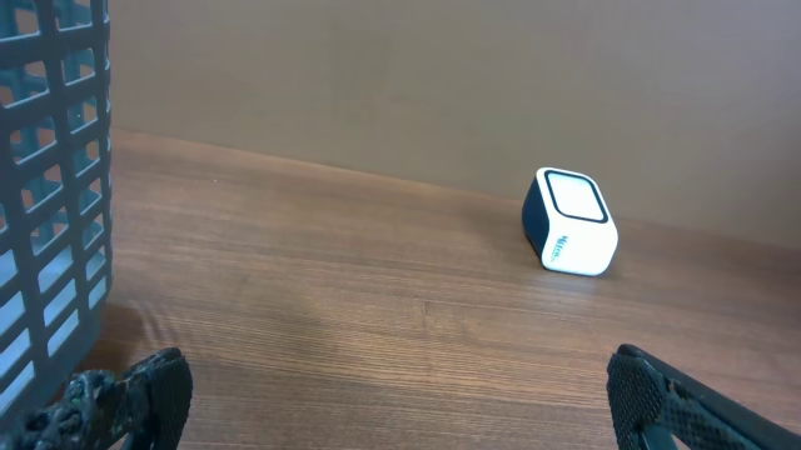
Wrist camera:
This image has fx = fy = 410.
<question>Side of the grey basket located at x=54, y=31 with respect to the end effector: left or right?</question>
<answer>left</answer>
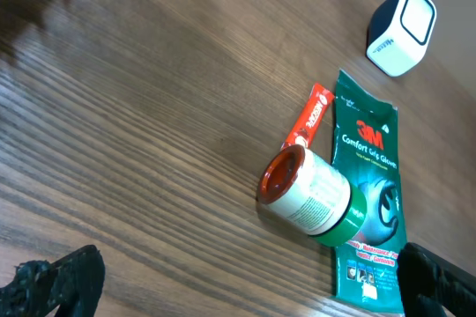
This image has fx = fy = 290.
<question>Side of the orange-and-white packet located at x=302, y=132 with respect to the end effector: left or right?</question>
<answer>right</answer>
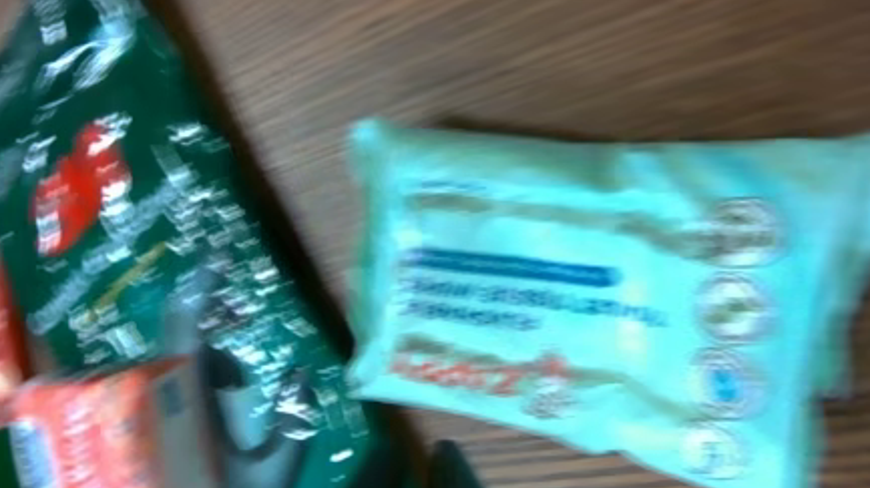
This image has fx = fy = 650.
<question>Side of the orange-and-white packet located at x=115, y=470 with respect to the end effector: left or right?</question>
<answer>left</answer>
